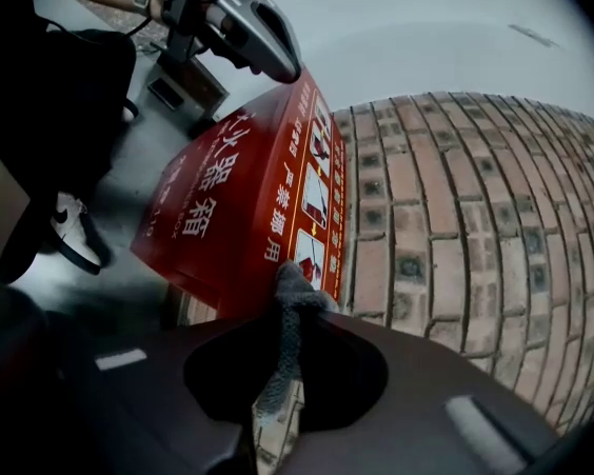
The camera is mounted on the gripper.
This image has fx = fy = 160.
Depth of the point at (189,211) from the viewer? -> It's 18.4 centimeters away.
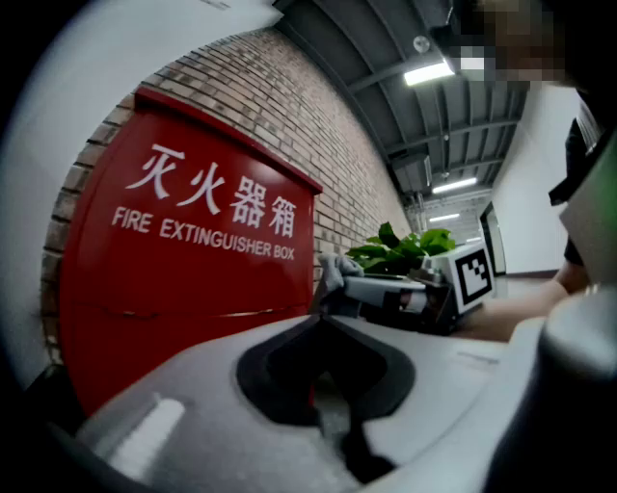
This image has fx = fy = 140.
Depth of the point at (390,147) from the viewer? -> It's 229.2 centimeters away.
